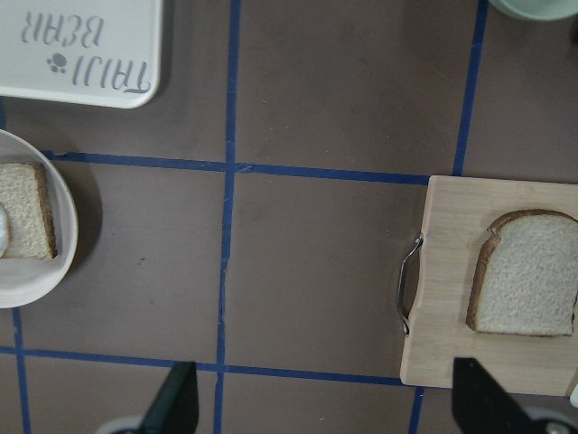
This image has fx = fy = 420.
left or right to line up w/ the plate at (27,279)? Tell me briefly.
Left, I think.

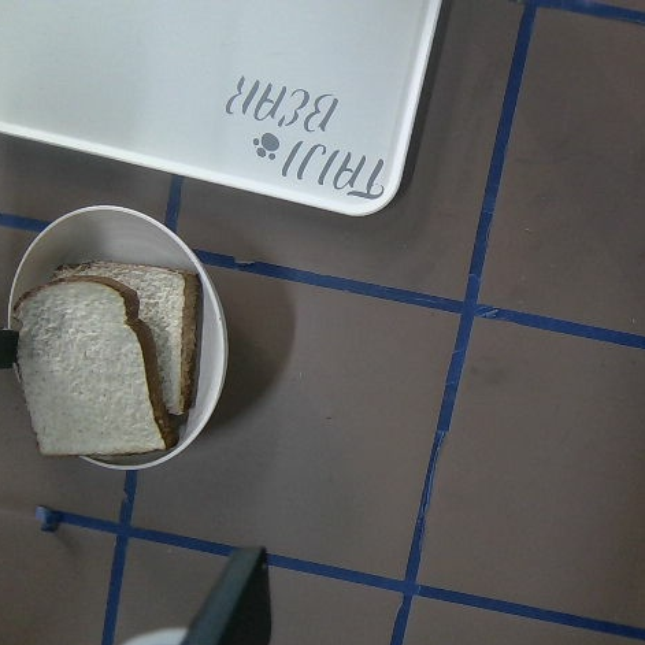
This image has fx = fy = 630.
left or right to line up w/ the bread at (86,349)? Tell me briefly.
Left, I think.

